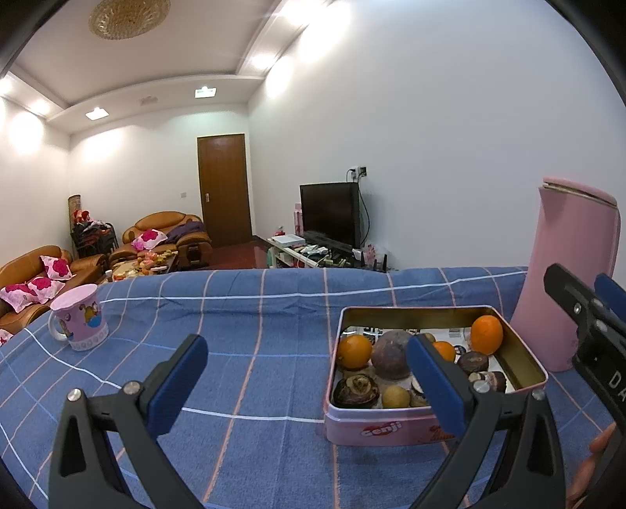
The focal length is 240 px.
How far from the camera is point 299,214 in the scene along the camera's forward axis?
234.6 cm

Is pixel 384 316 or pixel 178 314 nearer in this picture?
pixel 384 316

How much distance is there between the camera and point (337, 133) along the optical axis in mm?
1734

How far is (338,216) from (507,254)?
1166 millimetres

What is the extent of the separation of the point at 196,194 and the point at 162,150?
108.2 centimetres

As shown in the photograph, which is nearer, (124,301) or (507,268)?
(507,268)

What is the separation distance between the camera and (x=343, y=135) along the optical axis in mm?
1670

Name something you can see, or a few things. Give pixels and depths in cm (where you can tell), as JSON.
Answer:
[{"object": "pink mug", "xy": [78, 317]}, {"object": "pink tin", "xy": [524, 357]}, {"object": "dark purple round fruit", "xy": [391, 354], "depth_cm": 20.2}, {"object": "tall pink kettle", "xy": [574, 231]}]

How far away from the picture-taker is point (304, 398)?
8.03 inches

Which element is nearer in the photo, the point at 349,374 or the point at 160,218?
the point at 349,374

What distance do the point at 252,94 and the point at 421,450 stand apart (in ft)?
15.540

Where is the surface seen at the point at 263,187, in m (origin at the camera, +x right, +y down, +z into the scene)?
(-0.673, -1.267, 3.624)

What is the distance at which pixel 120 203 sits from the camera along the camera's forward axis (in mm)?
3155

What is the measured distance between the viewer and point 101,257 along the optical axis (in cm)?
246.5

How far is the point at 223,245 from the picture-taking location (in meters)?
4.298

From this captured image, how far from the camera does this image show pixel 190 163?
11.915ft

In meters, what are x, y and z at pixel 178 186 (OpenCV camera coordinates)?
(-2.244, -1.434, 3.628)

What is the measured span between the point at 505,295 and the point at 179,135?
15.438ft
